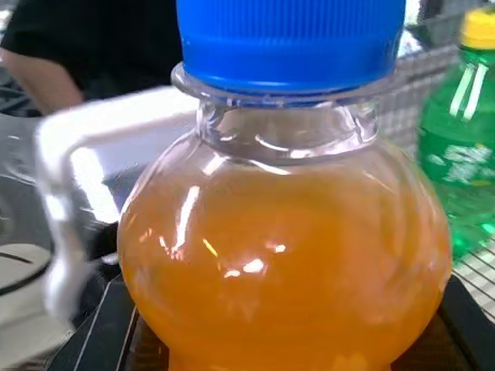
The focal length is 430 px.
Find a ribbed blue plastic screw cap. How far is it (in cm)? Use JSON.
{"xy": [247, 39], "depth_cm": 5.2}
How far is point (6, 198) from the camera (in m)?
0.186
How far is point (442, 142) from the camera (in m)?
0.252
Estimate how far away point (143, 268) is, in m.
0.065
